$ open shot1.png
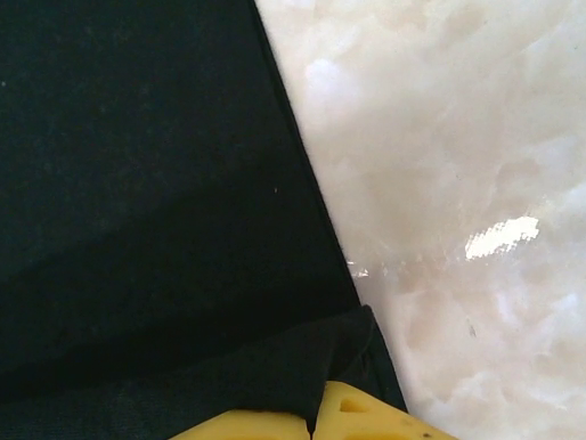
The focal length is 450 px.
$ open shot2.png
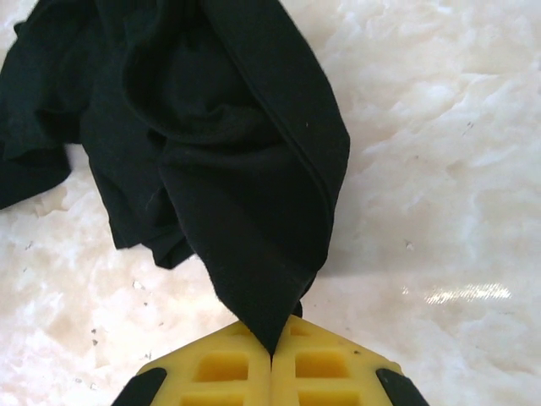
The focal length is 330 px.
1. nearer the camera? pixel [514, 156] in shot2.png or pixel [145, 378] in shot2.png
pixel [145, 378] in shot2.png
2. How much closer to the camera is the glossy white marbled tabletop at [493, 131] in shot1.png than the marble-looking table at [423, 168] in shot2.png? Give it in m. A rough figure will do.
0.09 m
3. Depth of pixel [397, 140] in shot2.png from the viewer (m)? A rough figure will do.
0.23 m
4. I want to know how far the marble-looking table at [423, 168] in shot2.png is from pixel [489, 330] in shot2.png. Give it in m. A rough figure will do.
0.10 m
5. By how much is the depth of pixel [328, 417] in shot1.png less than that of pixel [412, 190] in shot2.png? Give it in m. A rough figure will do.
0.14 m
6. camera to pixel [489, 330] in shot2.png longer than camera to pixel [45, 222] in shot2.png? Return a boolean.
false
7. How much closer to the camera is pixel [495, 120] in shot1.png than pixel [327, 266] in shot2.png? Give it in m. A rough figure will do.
0.09 m
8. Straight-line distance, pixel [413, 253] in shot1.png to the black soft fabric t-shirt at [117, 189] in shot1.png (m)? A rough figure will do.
0.10 m
